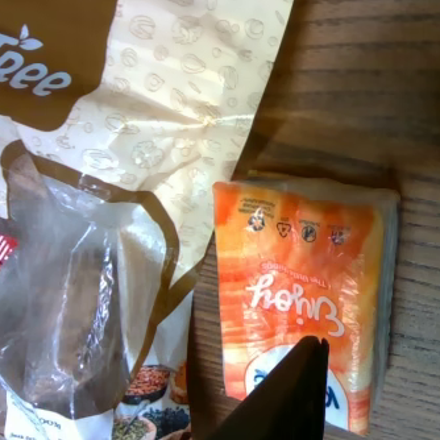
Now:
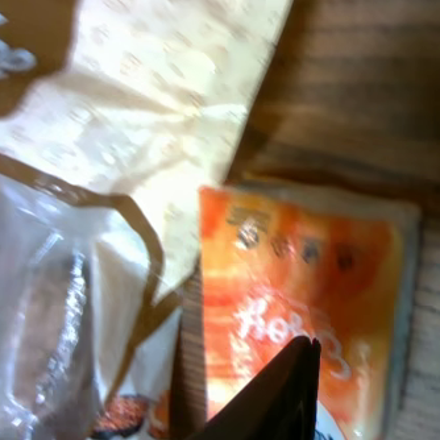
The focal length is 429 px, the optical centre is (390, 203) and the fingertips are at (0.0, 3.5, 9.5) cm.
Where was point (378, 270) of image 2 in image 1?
[364, 245]
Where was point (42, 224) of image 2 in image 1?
[82, 218]
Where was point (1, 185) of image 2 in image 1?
[46, 185]
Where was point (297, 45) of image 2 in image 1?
[290, 60]
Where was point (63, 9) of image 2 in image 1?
[96, 38]
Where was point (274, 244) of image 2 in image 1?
[279, 227]
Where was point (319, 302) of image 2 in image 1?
[317, 273]
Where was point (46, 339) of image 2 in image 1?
[82, 317]
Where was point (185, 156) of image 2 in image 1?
[201, 157]
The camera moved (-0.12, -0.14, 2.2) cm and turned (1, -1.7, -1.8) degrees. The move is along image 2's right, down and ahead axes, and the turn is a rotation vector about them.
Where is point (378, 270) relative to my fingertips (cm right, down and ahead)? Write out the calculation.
Match in image 1: (364, 245)
Lens distortion: small
Without the rotation = (364, 245) rotated by (-1, 1.7, 1.8) degrees = (375, 252)
Shift in y = 252 - 270 = -18 px
Pixels from centre = 252 - 203 = 49 px
Depth = (focal length * move down - pixels from centre * move ahead) / shift = (429 * (-0.14) - 49 * 2.2) / (-18) = (-60.06 - 107.8) / (-18) = -167.86 / (-18) = 9.3 cm
Right of the camera = (x - centre x) * depth / focal length = (378 - 390) * 9.3 / 429 = -0.3 cm
Down from the camera = (y - centre y) * depth / focal length = (270 - 203) * 9.3 / 429 = 1.5 cm
From the fingertips = (right, down, depth) - fingertips = (-0.3, 1.5, 9.3) - (0.0, 3.5, 9.5) = (-0.3, -2.0, -0.2) cm
Between the fingers? no
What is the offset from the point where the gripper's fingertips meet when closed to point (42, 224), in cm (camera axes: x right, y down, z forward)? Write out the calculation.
Match in image 1: (82, 218)
Lens distortion: small
Without the rotation = (82, 218) rotated by (-1, 1.7, 1.8) degrees = (100, 216)
Shift in x = 100 - 42 = 58 px
Pixels from centre = 100 - 390 = -290 px
Depth = (focal length * move right - pixels from centre * move ahead) / shift = (429 * (-0.12) - (-290) * 2.2) / 58 = (-51.48 - (-638)) / 58 = 586.52 / 58 = 10.1 cm
Right of the camera = (x - centre x) * depth / focal length = (42 - 390) * 10.1 / 429 = -8.2 cm
Down from the camera = (y - centre y) * depth / focal length = (224 - 203) * 10.1 / 429 = 0.5 cm
From the fingertips = (right, down, depth) - fingertips = (-8.2, 0.5, 10.1) - (0.0, 3.5, 9.5) = (-8.2, -3.0, 0.6) cm
Between the fingers? no
